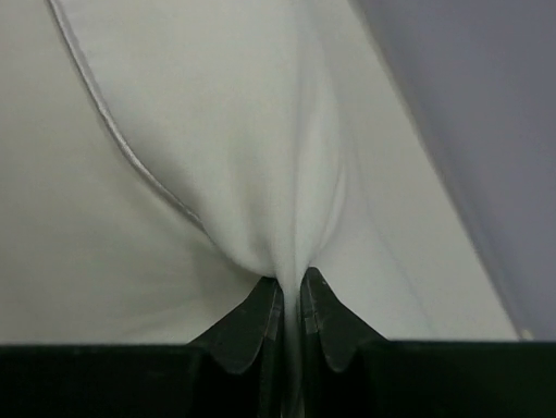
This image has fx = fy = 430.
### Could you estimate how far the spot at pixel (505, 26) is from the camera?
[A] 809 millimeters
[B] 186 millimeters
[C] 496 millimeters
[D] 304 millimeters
C

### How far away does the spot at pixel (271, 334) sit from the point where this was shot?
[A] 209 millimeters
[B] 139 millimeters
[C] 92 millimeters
C

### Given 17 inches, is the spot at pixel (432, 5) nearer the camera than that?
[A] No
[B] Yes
A

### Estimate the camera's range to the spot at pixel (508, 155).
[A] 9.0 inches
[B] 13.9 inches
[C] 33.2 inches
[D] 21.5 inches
D

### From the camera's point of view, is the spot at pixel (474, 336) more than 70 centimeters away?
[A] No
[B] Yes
A

